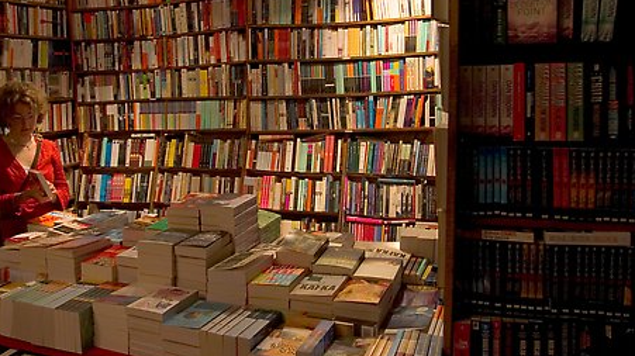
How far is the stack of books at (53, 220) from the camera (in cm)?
281.6
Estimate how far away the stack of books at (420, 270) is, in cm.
224.2
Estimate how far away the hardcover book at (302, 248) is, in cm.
213.3
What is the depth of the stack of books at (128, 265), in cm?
215.6
